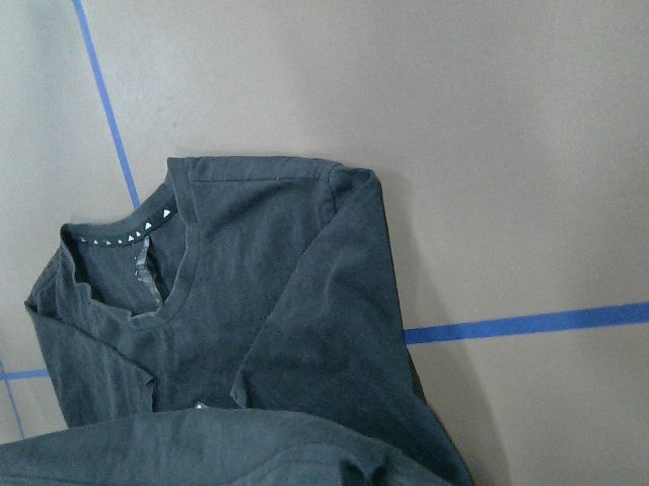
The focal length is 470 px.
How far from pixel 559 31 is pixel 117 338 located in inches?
16.06

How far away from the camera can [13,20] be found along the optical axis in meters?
0.430

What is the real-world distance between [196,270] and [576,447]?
0.268 meters

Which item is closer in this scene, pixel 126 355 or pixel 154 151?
pixel 154 151

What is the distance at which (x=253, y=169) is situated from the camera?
0.306m

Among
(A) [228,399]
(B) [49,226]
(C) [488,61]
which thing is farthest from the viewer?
(B) [49,226]

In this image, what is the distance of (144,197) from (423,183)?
233 millimetres

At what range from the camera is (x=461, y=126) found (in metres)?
0.238

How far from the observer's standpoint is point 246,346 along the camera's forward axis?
33.9 centimetres

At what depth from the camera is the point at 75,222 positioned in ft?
1.424

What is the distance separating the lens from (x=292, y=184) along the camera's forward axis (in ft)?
0.957

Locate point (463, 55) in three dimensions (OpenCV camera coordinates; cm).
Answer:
(6.8, -9.2, 23.1)

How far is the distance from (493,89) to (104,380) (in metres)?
0.420

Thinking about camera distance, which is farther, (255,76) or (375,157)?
(255,76)

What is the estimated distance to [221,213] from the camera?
32.8 cm

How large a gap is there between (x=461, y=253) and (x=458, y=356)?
0.058m

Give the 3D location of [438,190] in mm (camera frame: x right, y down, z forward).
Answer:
(60, -27, 250)

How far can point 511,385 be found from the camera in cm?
24.6

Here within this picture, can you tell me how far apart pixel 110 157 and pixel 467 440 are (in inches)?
13.48

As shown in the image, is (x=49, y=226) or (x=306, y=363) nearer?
(x=306, y=363)

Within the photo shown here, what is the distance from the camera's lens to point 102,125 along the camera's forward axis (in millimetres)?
389

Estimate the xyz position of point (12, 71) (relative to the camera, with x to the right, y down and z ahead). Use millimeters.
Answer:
(-301, -164, 448)

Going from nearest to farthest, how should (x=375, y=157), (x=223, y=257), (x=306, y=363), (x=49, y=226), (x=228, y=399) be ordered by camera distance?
(x=375, y=157) < (x=306, y=363) < (x=223, y=257) < (x=228, y=399) < (x=49, y=226)
